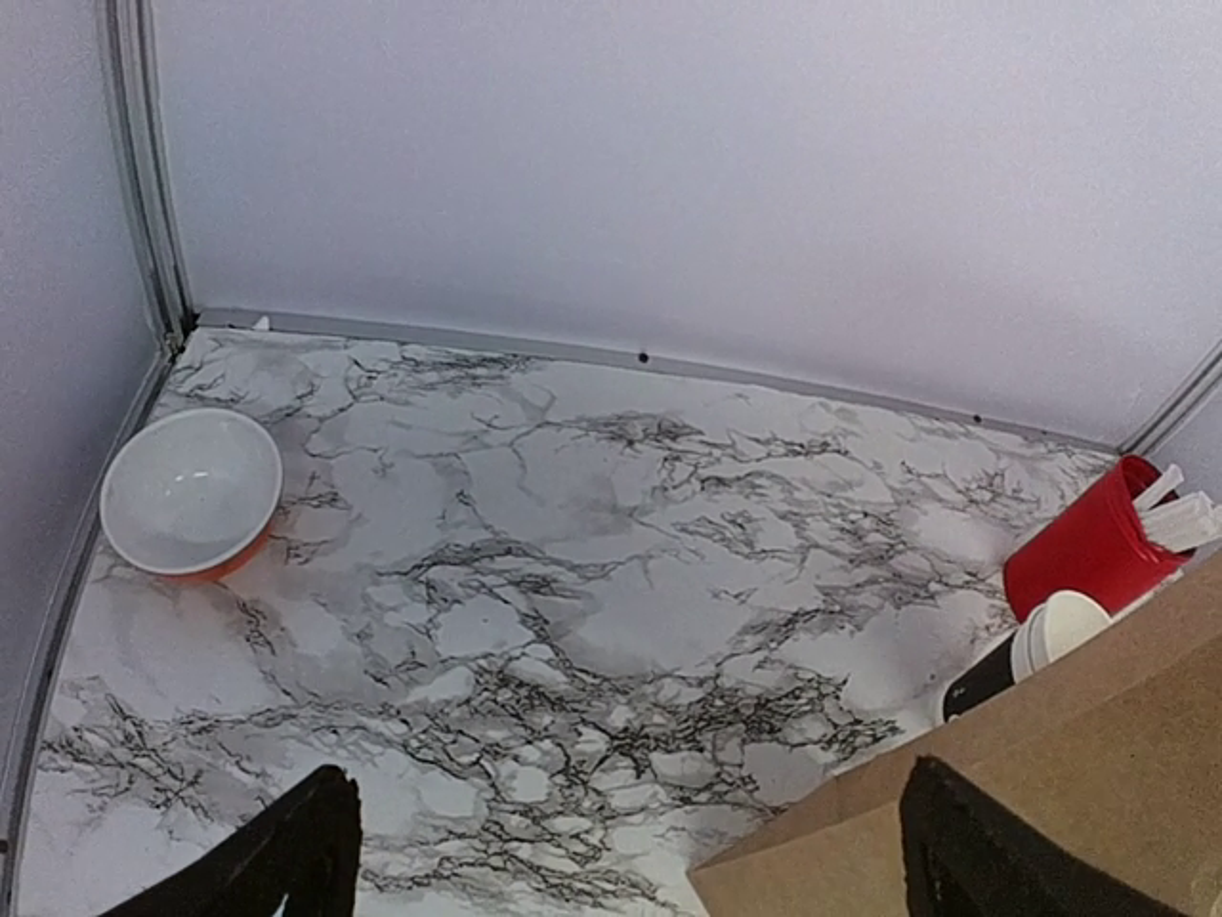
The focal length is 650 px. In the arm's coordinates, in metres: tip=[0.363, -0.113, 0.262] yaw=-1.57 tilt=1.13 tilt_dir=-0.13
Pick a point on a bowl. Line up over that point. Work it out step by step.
Bowl: at (193, 486)
Going straight down, the gripper lands at: (500, 876)
Error right in the picture: about -0.221 m
Error up in the picture: about 0.196 m
Picture right, in the arm's axes = (cos(yaw), sin(yaw)) = (cos(-1.57), sin(-1.57)) = (0.001, -1.000)
Picture up, in the arm's axes = (-sin(yaw), cos(yaw)) = (1.000, 0.001)
Move = error right * picture right + error up * picture up = -0.221 * (0.001, -1.000) + 0.196 * (1.000, 0.001) = (0.196, 0.221) m
Target = tip + move = (0.363, -0.113) + (0.196, 0.221) = (0.559, 0.108) m
Distance to move = sqrt(0.196^2 + 0.221^2) = 0.295 m
Lined up before the move (within 0.02 m)? 0.295 >= 0.02, so no
